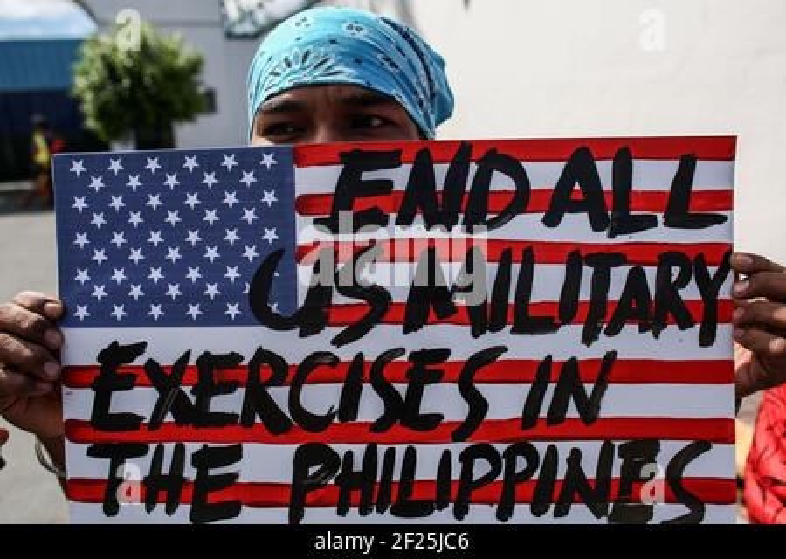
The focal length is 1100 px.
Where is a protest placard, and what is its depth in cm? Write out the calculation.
Position in the image: (400, 331)
Edges: (65, 336), (725, 331)
Size in pixels = sqrt((725 - 65)^2 + (336 - 331)^2) = 660 px
Physical size: about 61.3 cm
Depth = focal length * physical size / size in pixels = 1100 * 61.3 / 660 = 102.2 cm
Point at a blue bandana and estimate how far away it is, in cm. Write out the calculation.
Position in the image: (351, 62)
Edges: (259, 48), (446, 77)
Size in pixels = sqrt((446 - 259)^2 + (77 - 48)^2) = 189 px
Physical size: about 20.5 cm
Depth = focal length * physical size / size in pixels = 1100 * 20.5 / 189 = 119.3 cm
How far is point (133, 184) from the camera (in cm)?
103.2
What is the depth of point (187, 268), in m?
1.033
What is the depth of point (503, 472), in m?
1.021
